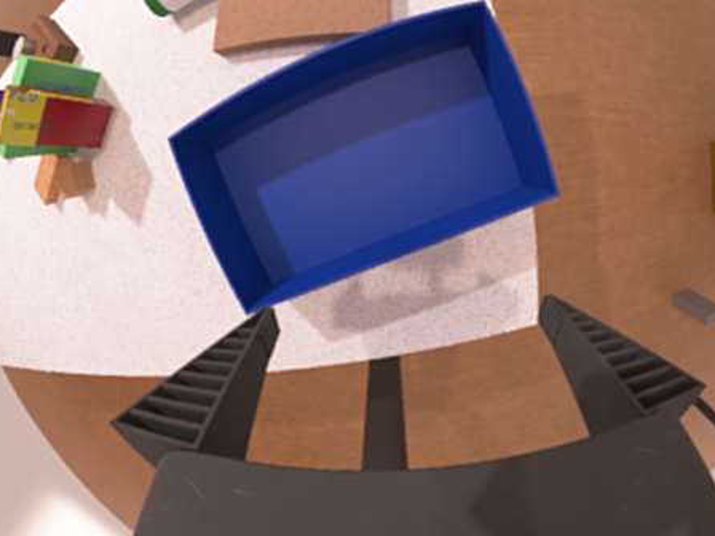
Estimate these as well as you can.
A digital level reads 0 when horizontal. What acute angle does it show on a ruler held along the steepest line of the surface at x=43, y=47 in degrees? about 0 deg
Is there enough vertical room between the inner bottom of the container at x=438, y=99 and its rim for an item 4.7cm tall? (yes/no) yes
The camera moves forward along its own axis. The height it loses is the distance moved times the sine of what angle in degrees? about 71 deg
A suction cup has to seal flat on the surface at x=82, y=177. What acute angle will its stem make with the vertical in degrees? about 89 deg
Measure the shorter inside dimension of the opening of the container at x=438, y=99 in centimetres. about 16.0cm
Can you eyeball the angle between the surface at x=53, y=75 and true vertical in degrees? about 0 deg
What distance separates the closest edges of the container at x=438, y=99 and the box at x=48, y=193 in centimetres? about 25.8cm
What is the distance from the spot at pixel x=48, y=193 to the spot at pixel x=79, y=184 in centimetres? about 9.9cm
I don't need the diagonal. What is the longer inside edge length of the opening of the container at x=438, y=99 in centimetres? about 27.1cm
